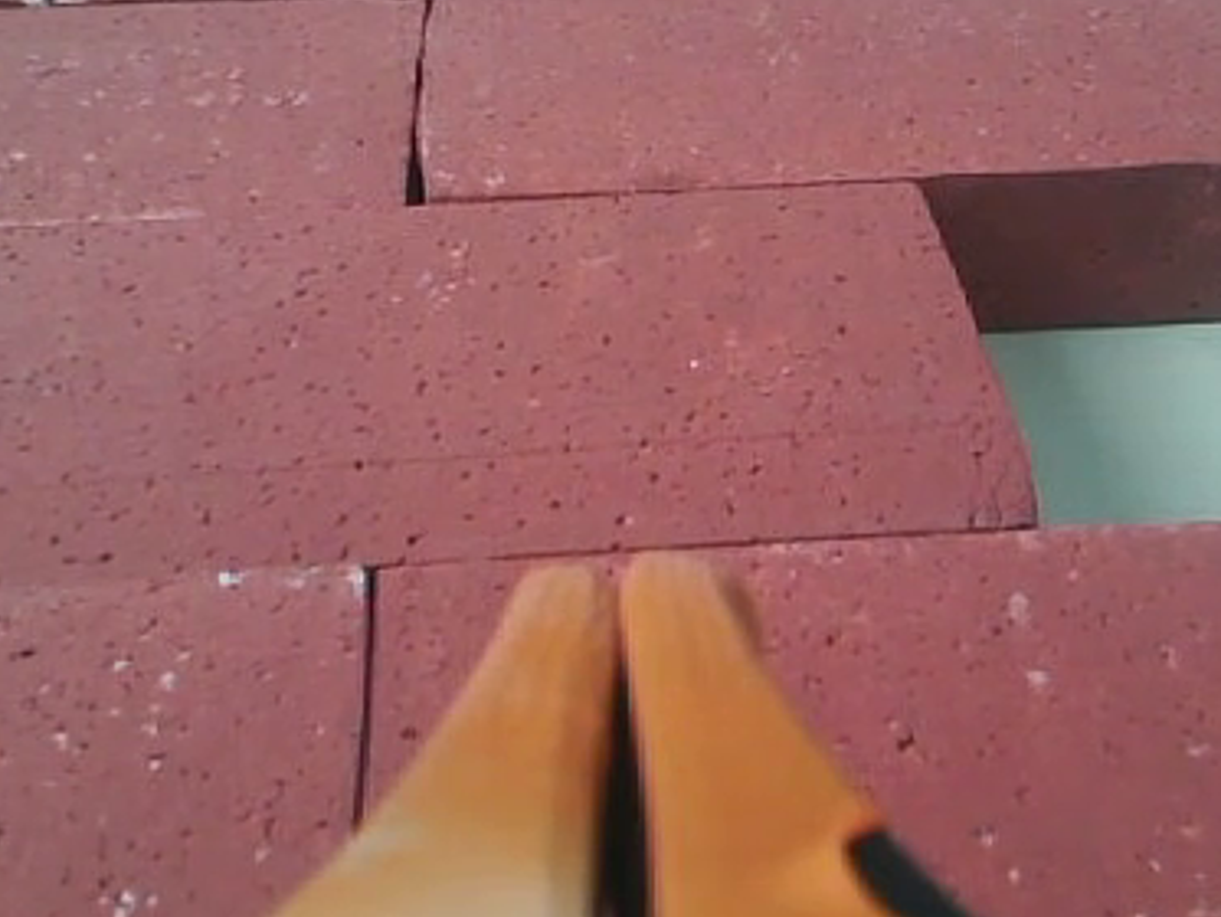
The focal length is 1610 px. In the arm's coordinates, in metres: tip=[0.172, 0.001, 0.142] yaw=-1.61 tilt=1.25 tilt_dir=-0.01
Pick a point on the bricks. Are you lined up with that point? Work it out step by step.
Bricks: pixel (410, 368)
Where the gripper would land, going straight down: below the image
Error right in the image ≈ -0.051 m
Error up in the image ≈ 0.173 m
Image right, in the arm's axes = (cos(yaw), sin(yaw)) = (cos(-1.61), sin(-1.61)) = (-0.039, -0.999)
Image up, in the arm's axes = (-sin(yaw), cos(yaw)) = (0.999, -0.039)
Move = error right * image right + error up * image up = -0.051 * (-0.039, -0.999) + 0.173 * (0.999, -0.039) = (0.175, 0.044) m
New position = tip + move = (0.172, 0.001) + (0.175, 0.044) = (0.347, 0.045) m
Distance to move = sqrt(0.175^2 + 0.044^2) = 0.180 m
Lined up (within 0.02 m)? 0.180 >= 0.02, so no
